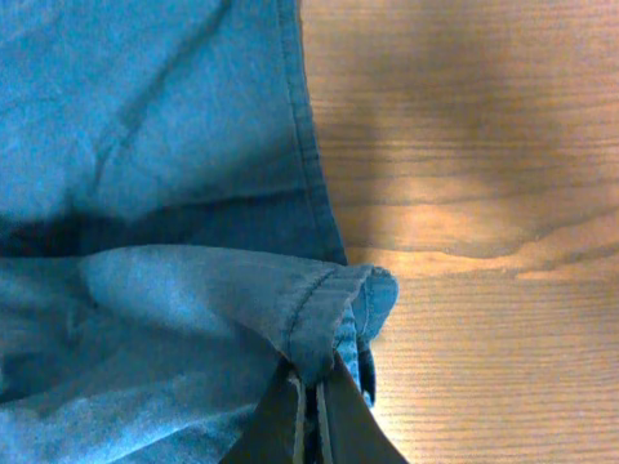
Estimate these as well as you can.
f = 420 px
The camera is separated from point 114,67 by 26 cm.
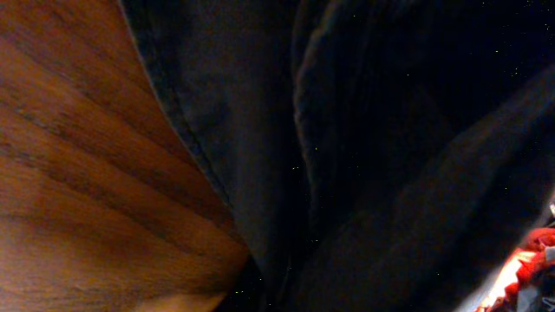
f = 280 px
The camera is separated from point 203,296 by 9 cm.
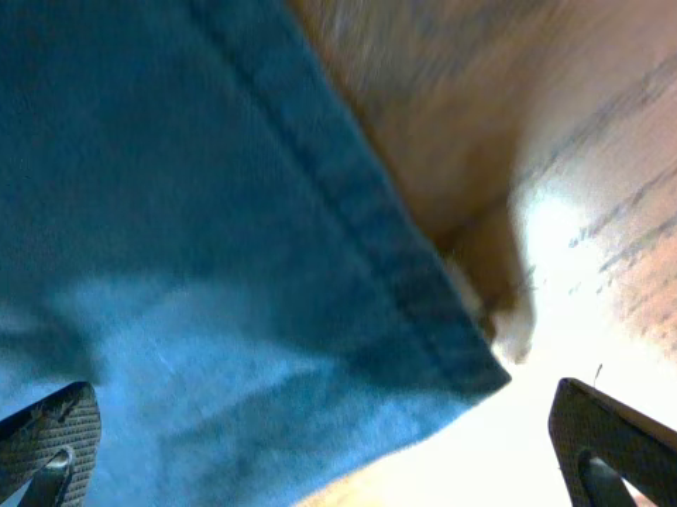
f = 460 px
The camera is separated from point 312,235 by 9 cm.
